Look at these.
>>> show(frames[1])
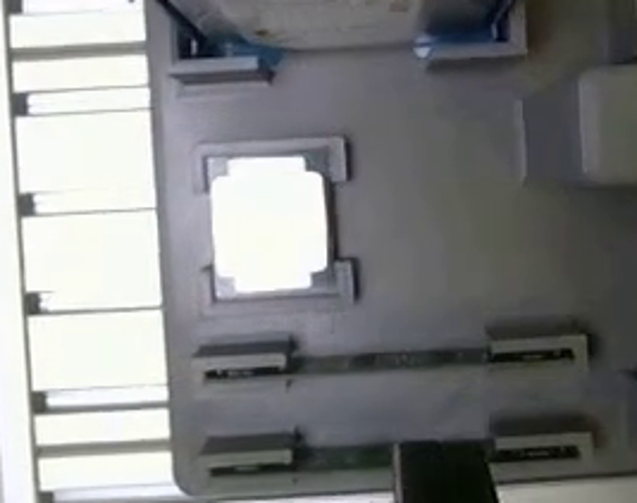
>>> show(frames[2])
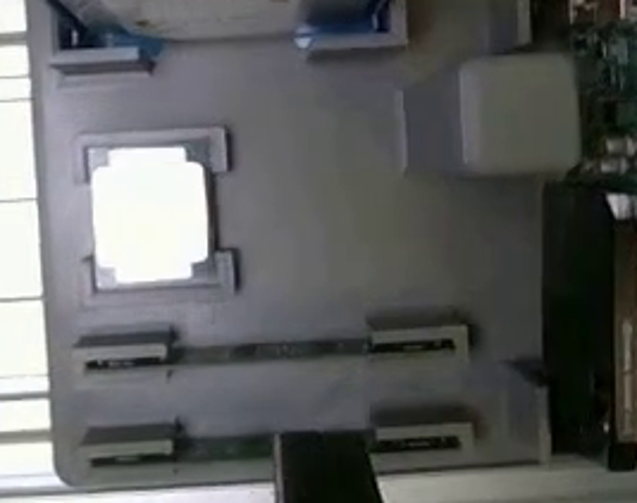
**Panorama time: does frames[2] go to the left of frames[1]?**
no

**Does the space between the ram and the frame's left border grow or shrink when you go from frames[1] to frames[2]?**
shrink

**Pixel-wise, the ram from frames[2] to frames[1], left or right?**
right

